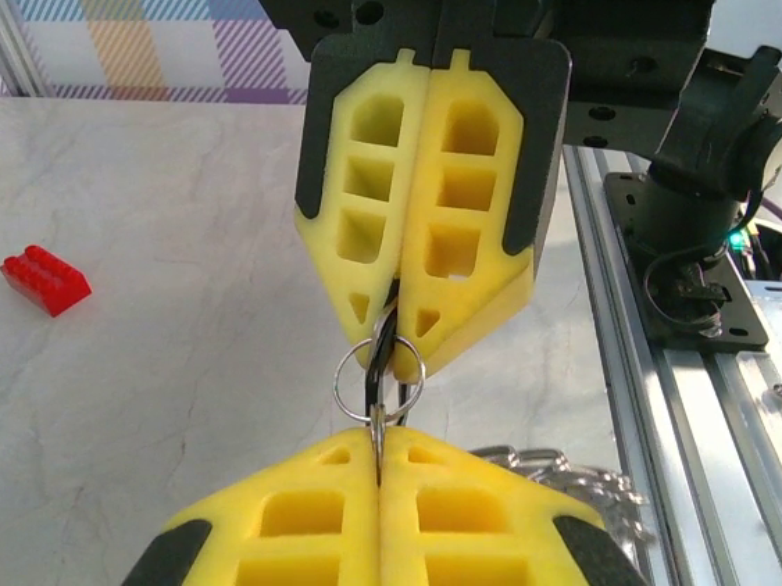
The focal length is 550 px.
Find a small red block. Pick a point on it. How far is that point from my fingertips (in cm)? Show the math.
Where the fingertips would meet: pixel (380, 460), depth ≈ 9.3 cm
Small red block: pixel (36, 274), depth ≈ 39.0 cm
Ahead = object depth − fingertip depth = 39.0 − 9.3 = 29.7 cm
Right of the fingertips ≈ -24.5 cm
Down from the fingertips ≈ -2.1 cm
Distance = √(ahead² + right² + down²) = √(29.7² + (-24.5)² + (-2.1)²) = 38.6 cm
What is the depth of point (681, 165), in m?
0.329
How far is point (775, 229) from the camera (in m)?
0.420
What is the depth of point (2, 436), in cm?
31.2
